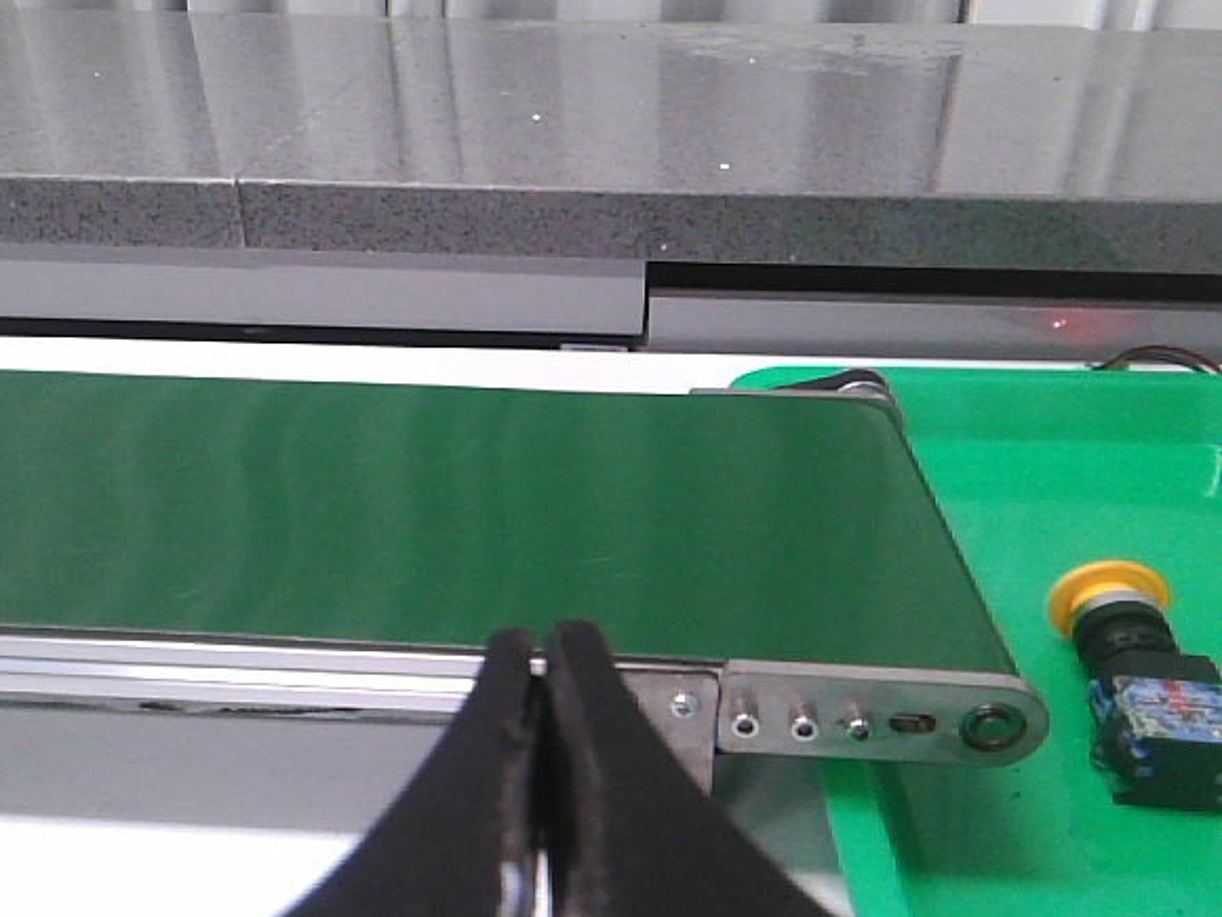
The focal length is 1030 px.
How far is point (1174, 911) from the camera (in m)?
0.279
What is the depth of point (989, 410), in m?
0.501
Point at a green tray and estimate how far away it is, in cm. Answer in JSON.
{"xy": [968, 871], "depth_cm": 29.1}
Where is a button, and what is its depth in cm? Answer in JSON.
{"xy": [1134, 650], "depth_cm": 33.4}
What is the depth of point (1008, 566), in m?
0.422
